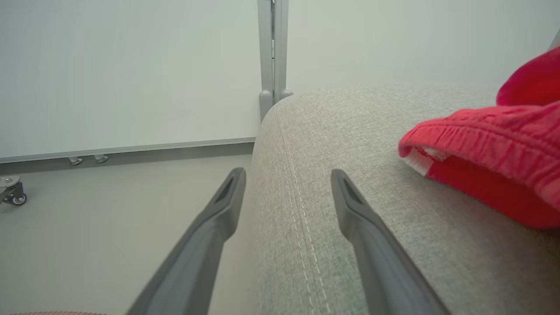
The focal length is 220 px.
From the viewpoint of this photo, the spot at pixel (496, 289) is 0.086 meters away.
The additional distance from the camera to the spot at pixel (112, 130), beyond the spot at pixel (114, 285), is 0.231 meters.
Along the camera's viewing axis, the spot at pixel (71, 51) is 0.512 meters out.
Looking through the camera, the spot at pixel (355, 103) is about 0.249 meters away.
